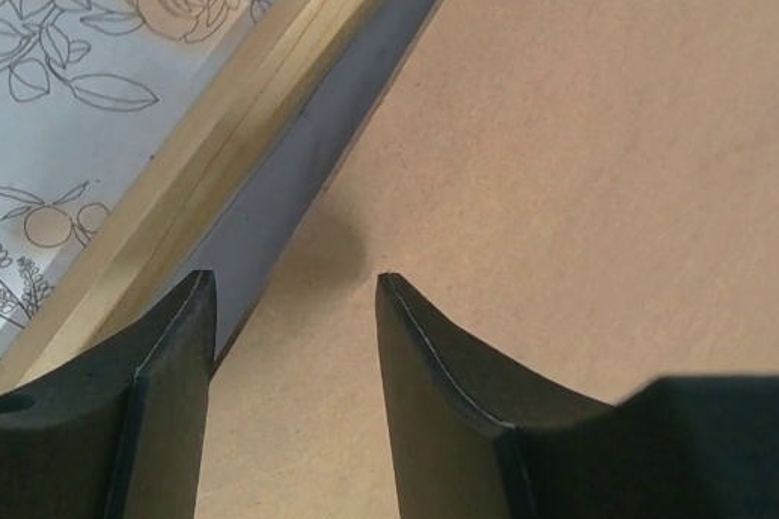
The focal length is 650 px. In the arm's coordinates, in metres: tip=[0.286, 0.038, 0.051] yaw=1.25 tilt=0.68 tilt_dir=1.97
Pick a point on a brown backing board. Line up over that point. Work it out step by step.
Brown backing board: pixel (621, 175)
Where the gripper would land: (266, 245)
Error right in the image ≈ 0.136 m
Error up in the image ≈ -0.010 m (measured in the arm's xy plane; from this camera angle, the point appears above the landing spot)
Image right, in the arm's axes = (cos(yaw), sin(yaw)) = (cos(1.25), sin(1.25)) = (0.315, 0.949)
Image up, in the arm's axes = (-sin(yaw), cos(yaw)) = (-0.949, 0.315)
Move = error right * image right + error up * image up = 0.136 * (0.315, 0.949) + (-0.010) * (-0.949, 0.315) = (0.052, 0.126) m
Target = tip + move = (0.286, 0.038) + (0.052, 0.126) = (0.338, 0.164) m
Length of the move = sqrt(0.052^2 + 0.126^2) = 0.136 m
Lined up before moving (within 0.02 m)? 0.136 >= 0.02, so no
